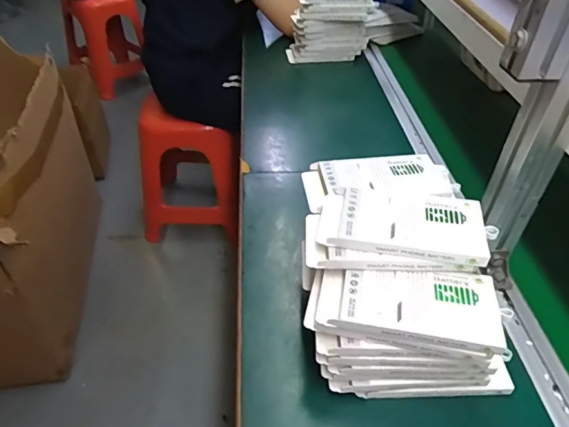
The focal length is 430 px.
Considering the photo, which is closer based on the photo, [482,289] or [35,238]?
[482,289]

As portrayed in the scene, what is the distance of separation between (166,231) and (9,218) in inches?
26.39

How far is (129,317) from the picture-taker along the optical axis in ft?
4.036

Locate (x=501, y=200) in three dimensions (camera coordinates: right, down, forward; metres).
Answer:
(0.244, -0.015, 0.488)

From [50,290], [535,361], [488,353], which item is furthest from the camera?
[50,290]

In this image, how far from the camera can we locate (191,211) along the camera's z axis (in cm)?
147.9

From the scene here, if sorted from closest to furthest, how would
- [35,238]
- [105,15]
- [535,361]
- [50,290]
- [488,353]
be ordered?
[488,353] → [535,361] → [35,238] → [50,290] → [105,15]

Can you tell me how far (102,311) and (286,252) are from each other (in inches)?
32.34

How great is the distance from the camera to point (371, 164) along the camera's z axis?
0.505 m

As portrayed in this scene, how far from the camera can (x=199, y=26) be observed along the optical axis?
1068 mm

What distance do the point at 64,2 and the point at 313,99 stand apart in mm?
1341

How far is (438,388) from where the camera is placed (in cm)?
41.9

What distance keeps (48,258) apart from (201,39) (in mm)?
648

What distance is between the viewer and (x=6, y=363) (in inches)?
41.10

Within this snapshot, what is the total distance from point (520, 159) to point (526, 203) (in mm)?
61

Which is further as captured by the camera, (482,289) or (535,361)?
(535,361)

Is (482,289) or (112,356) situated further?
(112,356)

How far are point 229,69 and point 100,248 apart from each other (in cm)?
83.4

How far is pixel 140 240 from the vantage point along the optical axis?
154.9 centimetres

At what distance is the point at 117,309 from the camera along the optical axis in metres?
1.212

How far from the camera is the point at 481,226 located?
0.404 metres

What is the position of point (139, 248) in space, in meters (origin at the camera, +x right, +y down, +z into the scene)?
(-0.517, 0.125, 1.550)

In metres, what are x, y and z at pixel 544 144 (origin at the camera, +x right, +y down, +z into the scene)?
(0.259, -0.068, 0.433)
